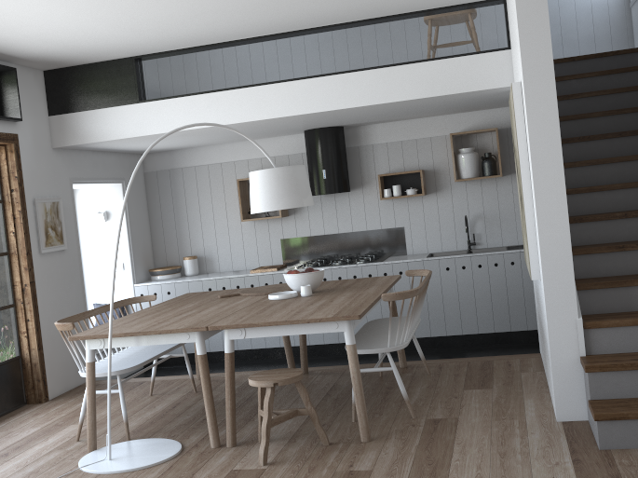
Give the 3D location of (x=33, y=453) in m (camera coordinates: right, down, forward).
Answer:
(-1.86, 1.39, 5.35)

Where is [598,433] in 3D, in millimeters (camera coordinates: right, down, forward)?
(1438, 1000, 4268)

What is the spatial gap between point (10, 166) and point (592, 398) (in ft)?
15.9

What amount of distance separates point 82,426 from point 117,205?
358 centimetres

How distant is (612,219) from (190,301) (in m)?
3.17

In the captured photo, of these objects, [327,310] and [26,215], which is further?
[26,215]

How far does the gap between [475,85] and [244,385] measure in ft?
9.94

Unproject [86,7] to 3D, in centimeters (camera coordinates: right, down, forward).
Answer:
(-153, -151, 533)

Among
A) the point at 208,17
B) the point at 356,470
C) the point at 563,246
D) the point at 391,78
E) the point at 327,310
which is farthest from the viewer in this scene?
the point at 391,78

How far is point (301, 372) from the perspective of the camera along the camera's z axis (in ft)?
15.7

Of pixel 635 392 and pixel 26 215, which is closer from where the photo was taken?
pixel 635 392

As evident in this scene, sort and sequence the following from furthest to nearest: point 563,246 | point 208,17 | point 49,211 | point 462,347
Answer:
point 462,347
point 49,211
point 208,17
point 563,246

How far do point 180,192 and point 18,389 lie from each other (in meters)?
3.08

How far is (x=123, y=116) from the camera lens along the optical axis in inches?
282

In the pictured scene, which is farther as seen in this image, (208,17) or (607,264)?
(208,17)

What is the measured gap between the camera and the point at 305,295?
590 centimetres

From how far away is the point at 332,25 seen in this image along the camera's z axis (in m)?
6.71

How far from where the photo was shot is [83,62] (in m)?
7.14

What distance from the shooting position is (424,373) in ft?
21.1

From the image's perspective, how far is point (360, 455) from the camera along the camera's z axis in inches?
181

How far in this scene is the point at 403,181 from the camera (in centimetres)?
858

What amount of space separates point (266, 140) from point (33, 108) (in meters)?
2.62

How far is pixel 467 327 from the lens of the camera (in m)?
7.98
